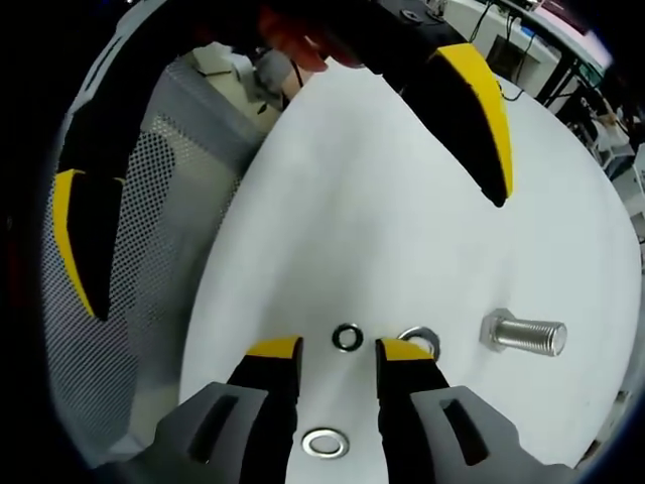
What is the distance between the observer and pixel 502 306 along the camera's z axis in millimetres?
118

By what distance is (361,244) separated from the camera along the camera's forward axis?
0.136 m

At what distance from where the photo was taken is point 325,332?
0.414ft

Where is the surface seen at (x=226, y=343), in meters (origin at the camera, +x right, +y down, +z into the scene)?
(-0.074, 0.069, 0.128)

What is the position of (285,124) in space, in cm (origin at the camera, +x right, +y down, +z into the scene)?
(-3.9, -10.7, 16.4)

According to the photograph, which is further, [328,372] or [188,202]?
[188,202]

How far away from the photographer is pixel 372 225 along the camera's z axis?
5.44 inches

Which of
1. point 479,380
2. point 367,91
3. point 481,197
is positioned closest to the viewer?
point 479,380

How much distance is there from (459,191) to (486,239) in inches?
1.67

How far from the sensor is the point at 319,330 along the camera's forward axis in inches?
4.98

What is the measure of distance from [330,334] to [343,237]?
0.204ft

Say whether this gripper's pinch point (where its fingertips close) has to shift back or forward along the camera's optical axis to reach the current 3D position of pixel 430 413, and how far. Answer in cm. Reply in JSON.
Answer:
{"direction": "back", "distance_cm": 8.4}

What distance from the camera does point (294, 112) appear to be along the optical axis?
0.167m

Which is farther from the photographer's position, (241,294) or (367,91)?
(367,91)

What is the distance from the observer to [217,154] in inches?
5.79

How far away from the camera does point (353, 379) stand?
118mm

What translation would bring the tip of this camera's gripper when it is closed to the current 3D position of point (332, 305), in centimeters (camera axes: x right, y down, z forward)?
(-0.3, -2.5, 0.4)

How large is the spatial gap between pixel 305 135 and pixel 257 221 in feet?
0.266

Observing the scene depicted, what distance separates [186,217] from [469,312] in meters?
0.223

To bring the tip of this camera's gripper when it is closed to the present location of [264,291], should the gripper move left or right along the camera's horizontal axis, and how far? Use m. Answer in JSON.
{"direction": "left", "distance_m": 0.047}

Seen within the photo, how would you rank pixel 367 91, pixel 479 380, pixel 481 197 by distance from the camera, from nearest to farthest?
pixel 479 380 < pixel 481 197 < pixel 367 91

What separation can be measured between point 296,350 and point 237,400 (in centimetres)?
4.7

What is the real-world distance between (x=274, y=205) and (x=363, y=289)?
0.084 metres

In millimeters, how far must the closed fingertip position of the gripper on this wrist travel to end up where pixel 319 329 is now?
15

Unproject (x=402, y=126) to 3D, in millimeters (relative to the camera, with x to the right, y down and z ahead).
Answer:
(61, -102, 155)

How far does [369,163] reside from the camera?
5.85 inches
